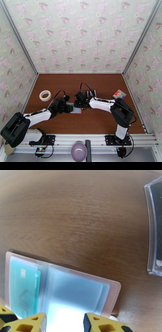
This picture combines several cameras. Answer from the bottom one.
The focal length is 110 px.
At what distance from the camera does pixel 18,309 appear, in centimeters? 13.7 cm
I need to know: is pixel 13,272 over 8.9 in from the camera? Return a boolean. false
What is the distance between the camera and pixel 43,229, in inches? 5.2 in
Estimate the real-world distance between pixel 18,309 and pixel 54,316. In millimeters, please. 64 mm
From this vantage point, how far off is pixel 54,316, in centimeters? 12.5 cm
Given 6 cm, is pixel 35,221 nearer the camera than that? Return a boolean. false
